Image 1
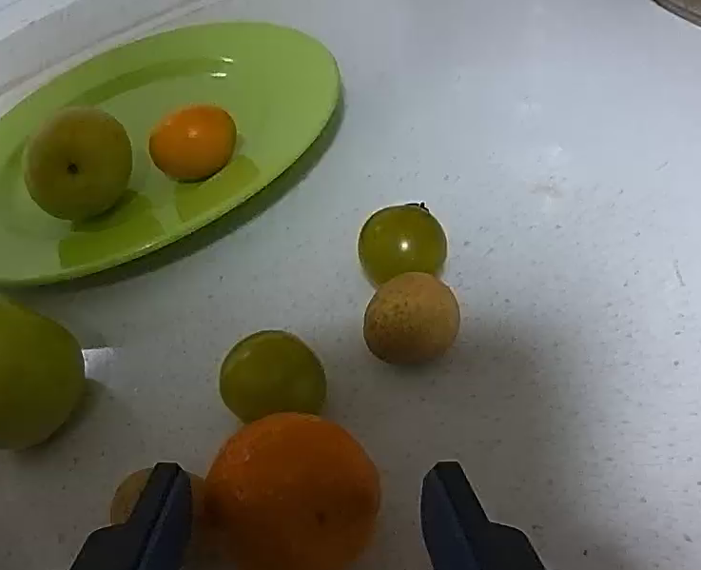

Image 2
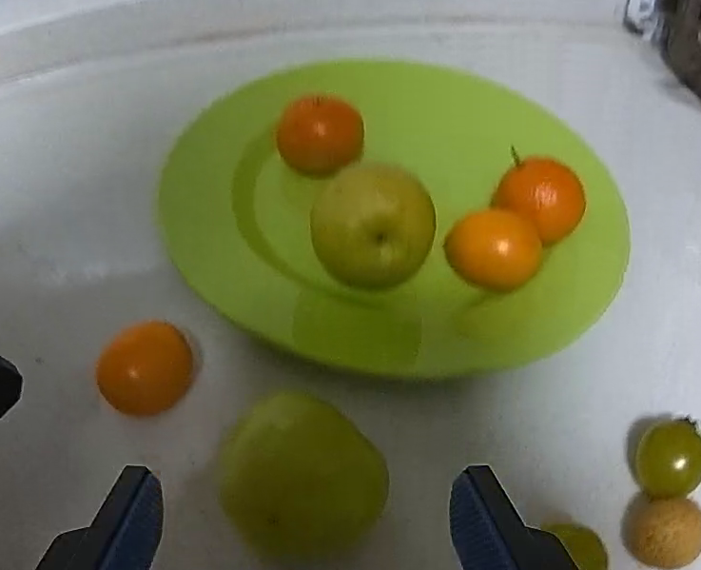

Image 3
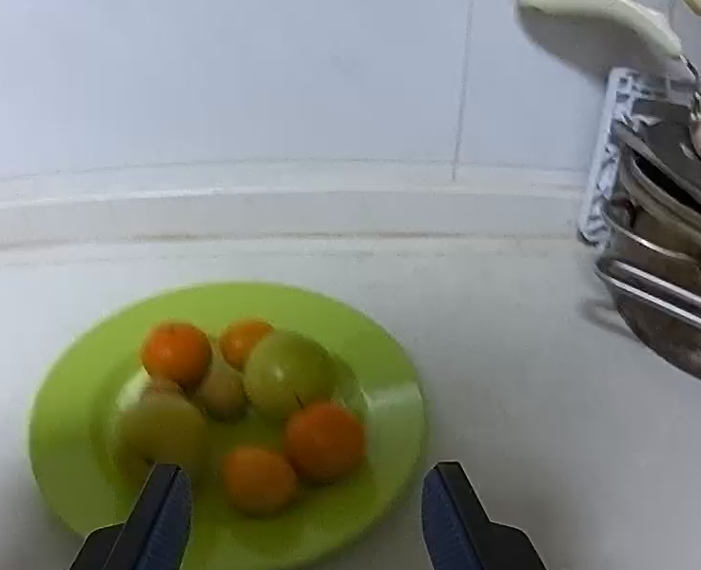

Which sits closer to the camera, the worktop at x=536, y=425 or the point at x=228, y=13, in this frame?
worktop at x=536, y=425
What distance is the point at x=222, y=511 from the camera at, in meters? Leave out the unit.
0.26
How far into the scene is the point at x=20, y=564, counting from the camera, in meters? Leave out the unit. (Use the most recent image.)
0.23
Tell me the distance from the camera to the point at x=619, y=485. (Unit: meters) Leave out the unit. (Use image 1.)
0.14
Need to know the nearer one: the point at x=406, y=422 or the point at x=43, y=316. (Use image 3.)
point at x=406, y=422
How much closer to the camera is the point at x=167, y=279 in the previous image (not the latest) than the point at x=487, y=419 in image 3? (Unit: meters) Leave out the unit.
0.09
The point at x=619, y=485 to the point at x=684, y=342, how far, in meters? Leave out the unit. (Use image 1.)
0.06
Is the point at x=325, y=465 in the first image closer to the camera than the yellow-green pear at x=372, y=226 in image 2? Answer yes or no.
yes
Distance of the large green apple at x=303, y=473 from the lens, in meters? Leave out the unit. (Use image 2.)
0.15
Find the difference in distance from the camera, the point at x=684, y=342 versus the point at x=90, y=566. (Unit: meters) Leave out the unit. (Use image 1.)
0.09
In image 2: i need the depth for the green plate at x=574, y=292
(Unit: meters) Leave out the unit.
0.23
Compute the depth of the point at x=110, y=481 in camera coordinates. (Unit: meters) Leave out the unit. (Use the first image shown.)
0.16
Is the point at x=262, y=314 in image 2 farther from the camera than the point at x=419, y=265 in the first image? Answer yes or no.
yes
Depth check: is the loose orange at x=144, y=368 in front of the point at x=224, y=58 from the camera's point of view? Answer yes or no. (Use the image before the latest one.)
yes
